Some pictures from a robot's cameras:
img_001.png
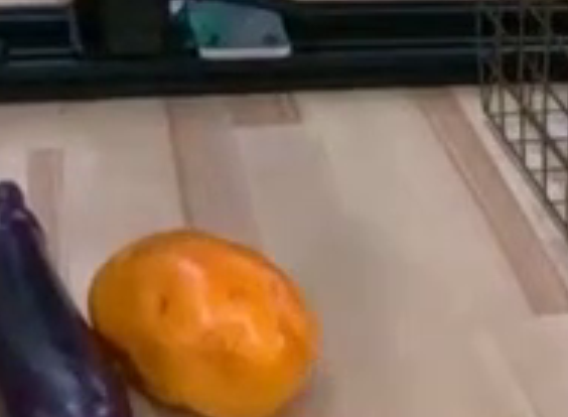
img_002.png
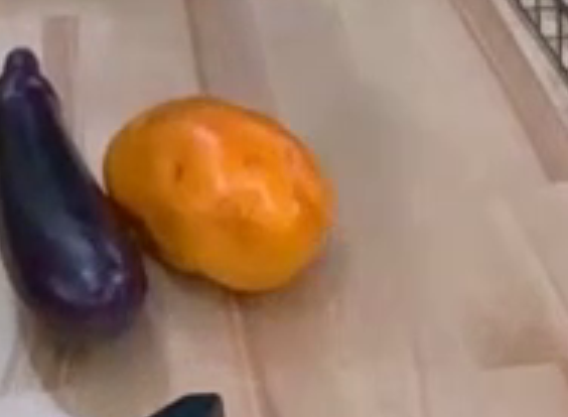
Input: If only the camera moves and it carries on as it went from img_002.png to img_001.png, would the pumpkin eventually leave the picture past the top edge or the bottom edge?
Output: The bottom edge
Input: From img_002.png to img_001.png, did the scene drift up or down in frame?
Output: Down
